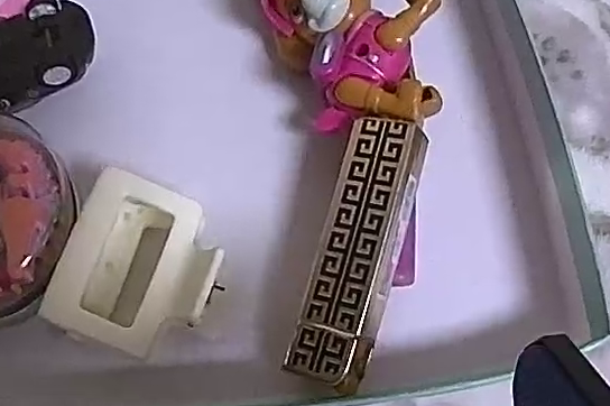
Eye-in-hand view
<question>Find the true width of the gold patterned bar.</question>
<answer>Approx. 0.023 meters</answer>
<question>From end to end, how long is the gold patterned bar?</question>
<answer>Approx. 0.080 meters</answer>
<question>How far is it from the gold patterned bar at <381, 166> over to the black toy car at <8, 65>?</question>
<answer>Approx. 0.134 meters</answer>
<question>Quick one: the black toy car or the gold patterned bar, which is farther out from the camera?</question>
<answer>The black toy car</answer>
